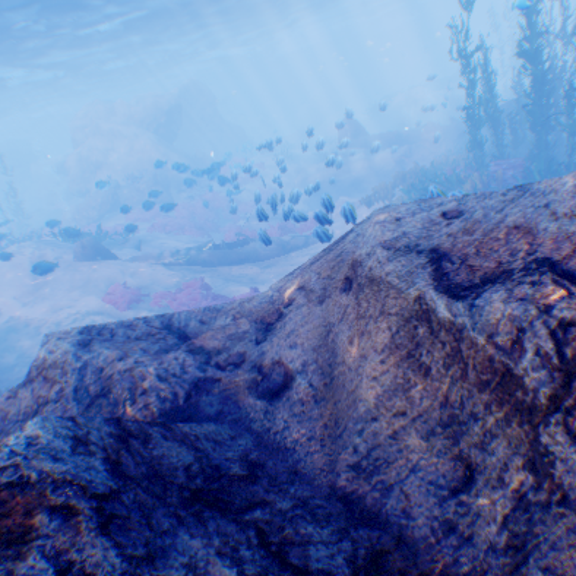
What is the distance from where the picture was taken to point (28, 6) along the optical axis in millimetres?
20781

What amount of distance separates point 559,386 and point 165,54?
48499mm

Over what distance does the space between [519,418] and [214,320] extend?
384 cm

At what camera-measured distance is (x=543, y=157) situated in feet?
52.0

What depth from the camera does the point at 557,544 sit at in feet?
9.06

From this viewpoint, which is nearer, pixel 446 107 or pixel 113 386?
pixel 113 386

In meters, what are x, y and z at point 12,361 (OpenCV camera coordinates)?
(-8.53, 2.27, 14.39)

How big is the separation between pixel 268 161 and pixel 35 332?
25.2 meters

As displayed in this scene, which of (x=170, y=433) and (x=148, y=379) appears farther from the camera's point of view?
(x=148, y=379)

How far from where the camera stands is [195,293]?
15.8 meters

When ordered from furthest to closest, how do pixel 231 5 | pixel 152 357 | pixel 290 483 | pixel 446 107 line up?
pixel 446 107
pixel 231 5
pixel 152 357
pixel 290 483

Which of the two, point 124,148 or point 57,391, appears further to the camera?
point 124,148

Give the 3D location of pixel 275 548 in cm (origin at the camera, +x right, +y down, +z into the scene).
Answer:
(-8, 167, 304)

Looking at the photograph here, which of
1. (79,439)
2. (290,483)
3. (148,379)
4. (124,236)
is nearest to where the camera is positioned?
(79,439)

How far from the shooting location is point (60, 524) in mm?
2674

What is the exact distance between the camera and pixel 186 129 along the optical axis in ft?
140

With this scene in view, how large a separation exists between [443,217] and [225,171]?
32100mm

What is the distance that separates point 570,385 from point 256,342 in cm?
291

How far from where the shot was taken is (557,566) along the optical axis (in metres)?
2.68

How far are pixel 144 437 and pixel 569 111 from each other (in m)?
15.2

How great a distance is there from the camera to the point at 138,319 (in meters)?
5.93

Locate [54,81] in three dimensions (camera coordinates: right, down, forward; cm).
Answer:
(-2035, -1803, 3999)

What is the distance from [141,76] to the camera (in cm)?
5291
